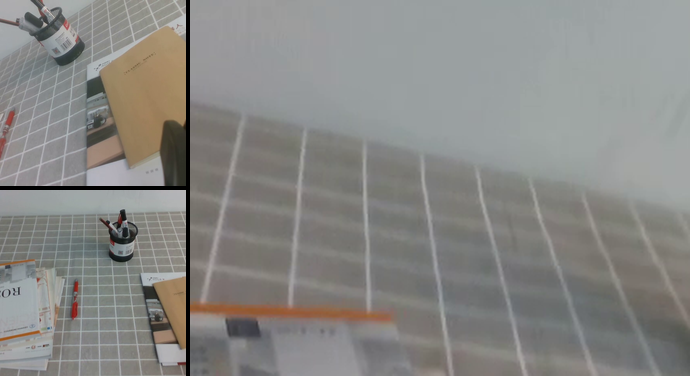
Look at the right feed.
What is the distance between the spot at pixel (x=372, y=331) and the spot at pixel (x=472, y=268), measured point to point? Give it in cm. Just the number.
18.3
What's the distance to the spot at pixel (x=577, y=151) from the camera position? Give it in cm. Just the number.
82.5
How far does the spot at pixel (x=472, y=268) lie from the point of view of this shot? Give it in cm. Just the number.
66.7
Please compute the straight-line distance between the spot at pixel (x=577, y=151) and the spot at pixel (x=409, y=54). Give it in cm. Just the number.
16.8
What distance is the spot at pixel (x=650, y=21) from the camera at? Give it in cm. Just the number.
77.0
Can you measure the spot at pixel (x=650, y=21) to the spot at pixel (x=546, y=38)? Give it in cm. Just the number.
8.4
